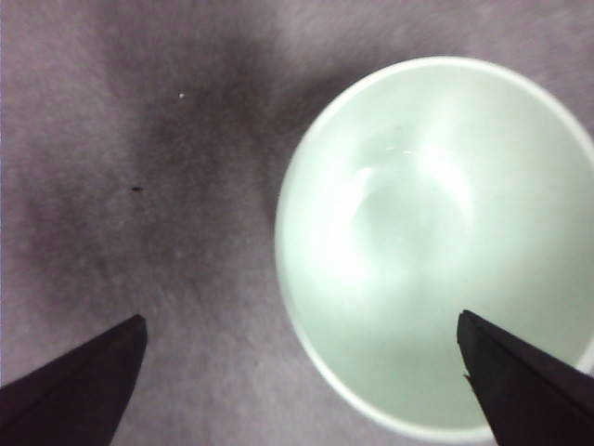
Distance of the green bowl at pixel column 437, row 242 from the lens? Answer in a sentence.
The estimated depth of the green bowl at pixel column 437, row 242 from the camera is 21.1 centimetres.
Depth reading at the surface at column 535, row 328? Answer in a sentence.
The depth of the surface at column 535, row 328 is 18.4 centimetres.
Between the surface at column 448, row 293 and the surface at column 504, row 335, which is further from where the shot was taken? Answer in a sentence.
Between the surface at column 504, row 335 and the surface at column 448, row 293, the object deeper in the scene is the surface at column 448, row 293.
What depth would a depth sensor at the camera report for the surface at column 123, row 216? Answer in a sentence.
From the viewpoint of this photo, the surface at column 123, row 216 is 18.7 centimetres away.
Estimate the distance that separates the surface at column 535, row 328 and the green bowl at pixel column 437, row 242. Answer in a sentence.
The distance of the surface at column 535, row 328 from the green bowl at pixel column 437, row 242 is about 5.7 centimetres.
